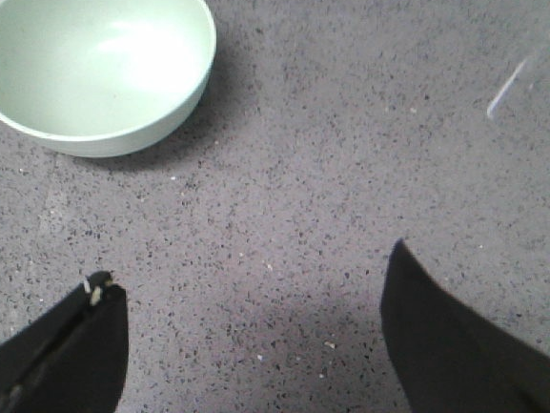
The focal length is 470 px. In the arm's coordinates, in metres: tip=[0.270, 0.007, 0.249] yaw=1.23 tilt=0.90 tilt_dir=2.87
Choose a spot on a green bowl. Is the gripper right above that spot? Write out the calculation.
Green bowl: pixel (91, 55)
Spot straight below the gripper: (274, 373)
Offset right in the picture ≈ -0.113 m
Offset up in the picture ≈ 0.201 m
Picture right, in the arm's axes = (cos(yaw), sin(yaw)) = (cos(1.23), sin(1.23)) = (0.334, 0.942)
Picture up, in the arm's axes = (-sin(yaw), cos(yaw)) = (-0.942, 0.334)
Move = offset right × picture right + offset up × picture up = -0.113 × (0.334, 0.942) + 0.201 × (-0.942, 0.334) = (-0.227, -0.039) m
New position = tip + move = (0.270, 0.007) + (-0.227, -0.039) = (0.043, -0.032) m
Length of the move = √((-0.227)² + (-0.039)²) = 0.230 m
Lined up (within 0.02 m)? 0.230 ≥ 0.02, so no
